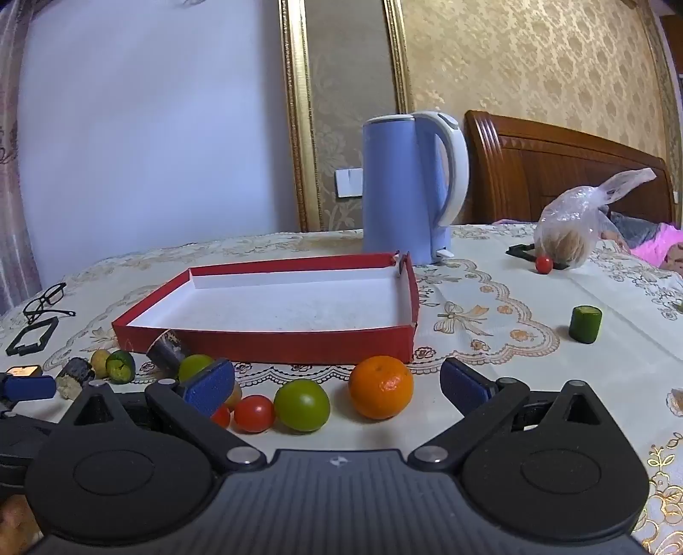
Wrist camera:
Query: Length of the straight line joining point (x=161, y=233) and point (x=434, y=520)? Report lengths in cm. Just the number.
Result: 120.8
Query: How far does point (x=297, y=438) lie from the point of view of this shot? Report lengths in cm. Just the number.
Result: 18.5
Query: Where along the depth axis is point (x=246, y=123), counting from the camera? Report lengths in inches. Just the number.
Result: 37.9
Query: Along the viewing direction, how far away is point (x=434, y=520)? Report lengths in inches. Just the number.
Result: 1.5
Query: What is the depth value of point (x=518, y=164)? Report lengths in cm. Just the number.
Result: 99.4
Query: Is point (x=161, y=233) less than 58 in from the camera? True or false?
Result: true
